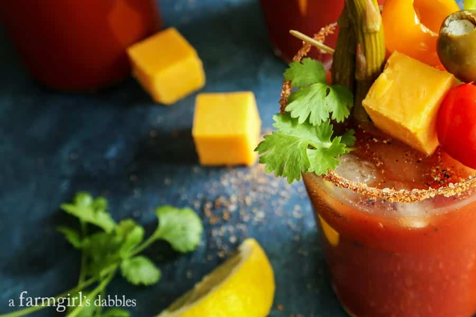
Query: How much is the width of the yellow cheese cube @ (409, 100)?
Result: 2.6 cm
Query: The yellow cheese cube @ (409, 100) from the cilantro sprig @ (308, 125), distance?
Result: 3.8 cm
Query: how far away is the cilantro sprig @ (308, 125) from the camera in this shot
Result: 35.4 cm
